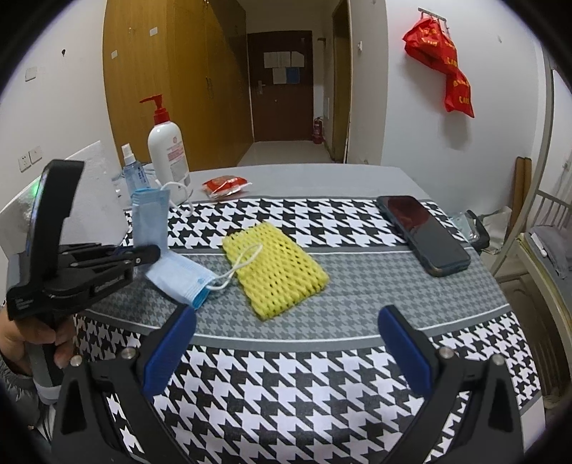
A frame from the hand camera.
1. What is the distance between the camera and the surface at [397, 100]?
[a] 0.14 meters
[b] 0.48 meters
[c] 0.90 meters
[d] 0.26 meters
[c] 0.90 meters
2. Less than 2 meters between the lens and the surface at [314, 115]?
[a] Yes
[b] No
[b] No
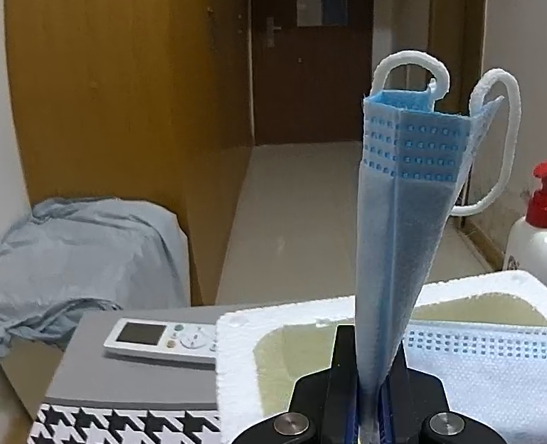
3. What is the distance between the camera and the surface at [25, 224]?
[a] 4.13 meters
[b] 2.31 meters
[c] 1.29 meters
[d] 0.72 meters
[c] 1.29 meters
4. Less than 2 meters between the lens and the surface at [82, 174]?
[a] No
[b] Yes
[b] Yes
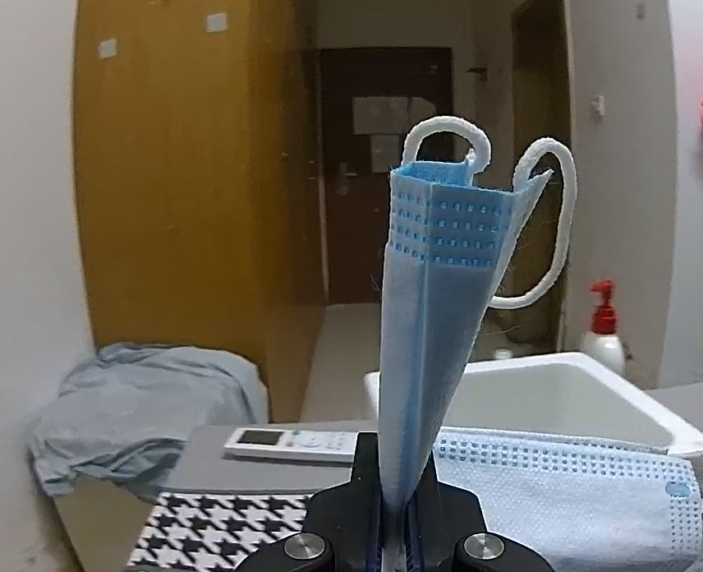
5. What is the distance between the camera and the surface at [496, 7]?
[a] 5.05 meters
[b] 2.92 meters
[b] 2.92 meters
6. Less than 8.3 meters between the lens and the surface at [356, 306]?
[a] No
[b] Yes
[b] Yes
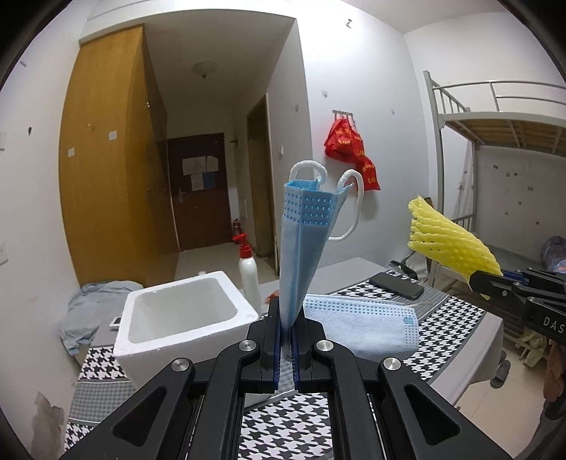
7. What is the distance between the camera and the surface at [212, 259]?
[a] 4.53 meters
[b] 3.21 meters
[b] 3.21 meters
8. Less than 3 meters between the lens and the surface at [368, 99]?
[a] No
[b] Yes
[b] Yes
